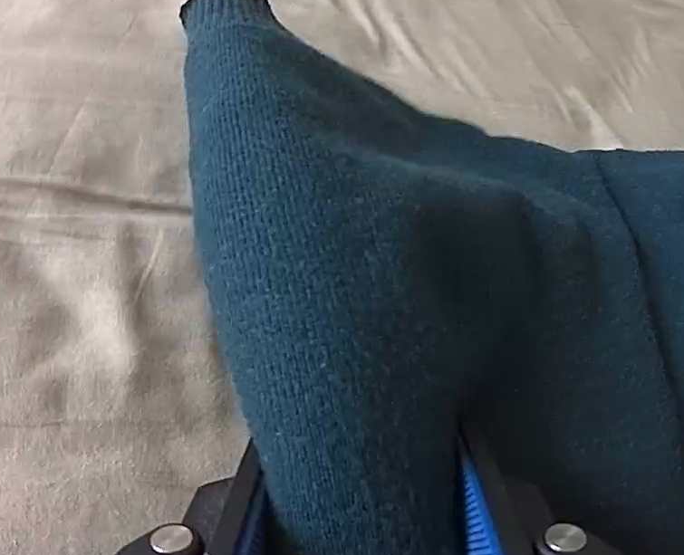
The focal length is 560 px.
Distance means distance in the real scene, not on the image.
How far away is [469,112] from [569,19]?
8.04 inches

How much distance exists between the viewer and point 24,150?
17.5 cm

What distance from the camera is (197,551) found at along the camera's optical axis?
7.6cm

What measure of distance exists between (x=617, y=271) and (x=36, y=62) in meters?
0.244

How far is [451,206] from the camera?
0.492ft

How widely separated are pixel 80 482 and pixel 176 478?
2.6 cm

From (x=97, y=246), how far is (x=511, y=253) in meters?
0.128

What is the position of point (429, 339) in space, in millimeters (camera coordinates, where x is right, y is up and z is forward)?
(19, -14, 121)

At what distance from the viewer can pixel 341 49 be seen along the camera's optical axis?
0.272 meters

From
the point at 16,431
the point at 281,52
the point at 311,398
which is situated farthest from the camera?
the point at 281,52

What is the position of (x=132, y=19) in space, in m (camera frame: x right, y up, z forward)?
(-0.100, 0.122, 0.232)

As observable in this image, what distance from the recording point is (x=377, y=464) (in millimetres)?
100

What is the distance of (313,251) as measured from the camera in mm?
116

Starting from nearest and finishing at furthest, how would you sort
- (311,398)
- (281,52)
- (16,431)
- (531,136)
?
(311,398) → (16,431) → (281,52) → (531,136)

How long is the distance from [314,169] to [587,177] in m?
0.146

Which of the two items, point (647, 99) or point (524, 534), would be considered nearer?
point (524, 534)

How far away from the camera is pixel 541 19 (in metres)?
0.370

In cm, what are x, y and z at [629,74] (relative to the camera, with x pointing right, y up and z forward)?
(22.1, 15.9, 37.1)

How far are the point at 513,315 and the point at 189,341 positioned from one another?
3.69 inches

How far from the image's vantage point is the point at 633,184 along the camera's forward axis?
22.2 cm

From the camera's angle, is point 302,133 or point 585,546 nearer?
point 585,546

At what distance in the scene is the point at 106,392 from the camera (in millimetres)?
144

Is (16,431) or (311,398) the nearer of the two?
(311,398)
